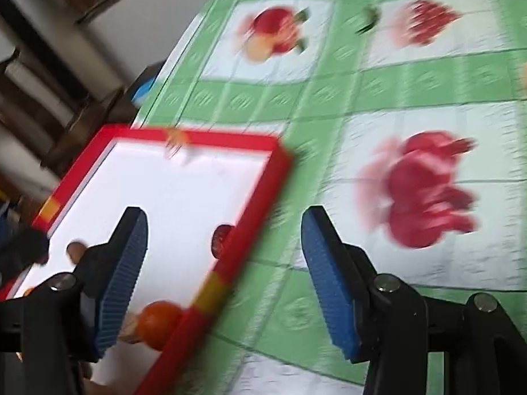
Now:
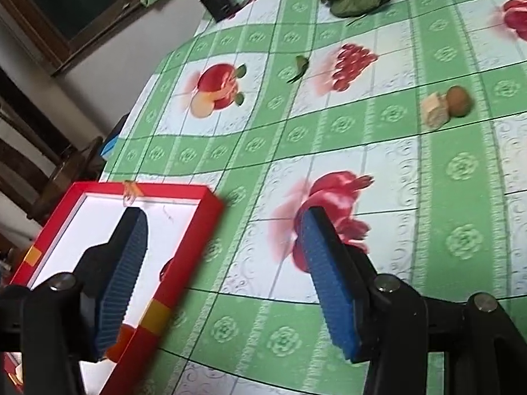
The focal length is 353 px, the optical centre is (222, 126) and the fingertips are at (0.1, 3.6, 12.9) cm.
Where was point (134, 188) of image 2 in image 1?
[179, 135]
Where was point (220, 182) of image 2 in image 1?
[284, 134]
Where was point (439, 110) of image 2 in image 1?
out of view
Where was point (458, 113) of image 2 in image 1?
out of view
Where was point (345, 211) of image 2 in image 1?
[444, 177]
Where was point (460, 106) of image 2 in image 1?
out of view
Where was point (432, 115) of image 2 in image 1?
out of view
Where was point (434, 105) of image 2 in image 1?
out of view
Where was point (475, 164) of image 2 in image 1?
out of view
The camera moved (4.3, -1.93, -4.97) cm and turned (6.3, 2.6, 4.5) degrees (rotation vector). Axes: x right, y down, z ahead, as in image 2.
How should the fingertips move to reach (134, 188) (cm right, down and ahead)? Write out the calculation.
Match in image 1: (179, 135)
Lens distortion: too large to triangulate
Estimated depth: about 36.7 cm
Right of the camera: about -9.5 cm
Down from the camera: about 6.6 cm
Offset = (right, down, depth) - fingertips = (-9.5, 6.6, 36.7) - (0.1, 3.6, 12.9) = (-9.6, 3.0, 23.8) cm
Between the fingers? no
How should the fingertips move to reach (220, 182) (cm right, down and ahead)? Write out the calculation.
Match in image 1: (284, 134)
Lens distortion: small
Corrected for the turn = (284, 134) rotated by (-6.3, -2.6, -4.5) degrees = (270, 169)
Parallax in x = 270 - 220 = 50 px
Pixels from centre = 270 - 222 = 48 px
Depth = (focal length * move right - pixels from centre * move ahead) / parallax = (353 * 4.3 - 48 * (-4.97)) / 50 = (1517.9 - (-238.56)) / 50 = 1756.46 / 50 = 35.1 cm
Right of the camera = (x - centre x) * depth / focal length = (220 - 222) * 35.1 / 353 = -0.2 cm
Down from the camera = (y - centre y) * depth / focal length = (182 - 126) * 35.1 / 353 = 5.6 cm
Offset = (right, down, depth) - fingertips = (-0.2, 5.6, 35.1) - (0.1, 3.6, 12.9) = (-0.3, 2.0, 22.2) cm
Between the fingers? no
